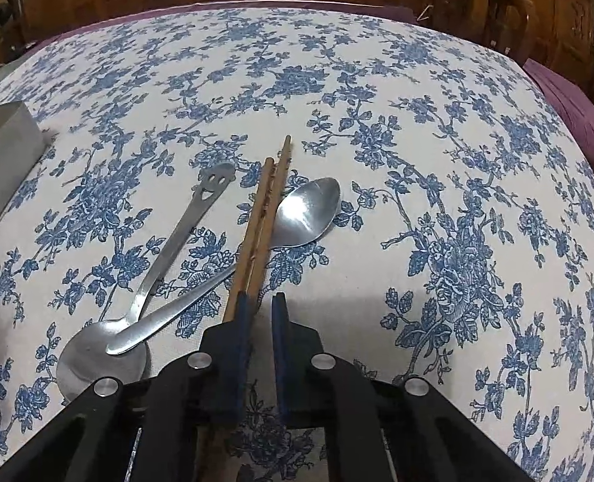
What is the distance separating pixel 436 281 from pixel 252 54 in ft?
0.95

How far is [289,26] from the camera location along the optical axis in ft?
1.11

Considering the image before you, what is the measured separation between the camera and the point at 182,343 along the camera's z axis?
0.412ft

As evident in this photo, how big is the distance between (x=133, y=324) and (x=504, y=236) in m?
0.22

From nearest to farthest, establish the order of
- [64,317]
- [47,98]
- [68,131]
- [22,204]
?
[64,317], [22,204], [68,131], [47,98]

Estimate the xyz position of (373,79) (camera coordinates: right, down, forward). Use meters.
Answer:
(0.078, -0.154, 0.256)

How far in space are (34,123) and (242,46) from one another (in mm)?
248

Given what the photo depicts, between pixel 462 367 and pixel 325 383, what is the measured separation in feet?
0.30

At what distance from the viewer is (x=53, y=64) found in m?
0.35

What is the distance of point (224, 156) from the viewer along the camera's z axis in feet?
0.62

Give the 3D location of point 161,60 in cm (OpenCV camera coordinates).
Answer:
(-15.7, -21.6, 28.6)

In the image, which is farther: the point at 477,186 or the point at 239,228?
the point at 477,186

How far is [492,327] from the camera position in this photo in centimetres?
13.2

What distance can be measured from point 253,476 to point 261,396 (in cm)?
3.7

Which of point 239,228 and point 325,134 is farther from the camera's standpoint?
point 325,134

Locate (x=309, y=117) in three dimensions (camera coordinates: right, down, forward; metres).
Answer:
(0.011, -0.094, 0.216)

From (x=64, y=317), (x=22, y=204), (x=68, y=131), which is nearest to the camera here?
(x=64, y=317)

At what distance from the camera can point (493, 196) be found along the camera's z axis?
17.8cm

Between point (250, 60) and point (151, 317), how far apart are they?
0.27m

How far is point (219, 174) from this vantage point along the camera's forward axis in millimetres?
180

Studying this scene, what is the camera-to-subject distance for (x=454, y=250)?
15.7 centimetres

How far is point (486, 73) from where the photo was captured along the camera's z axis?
0.30 metres
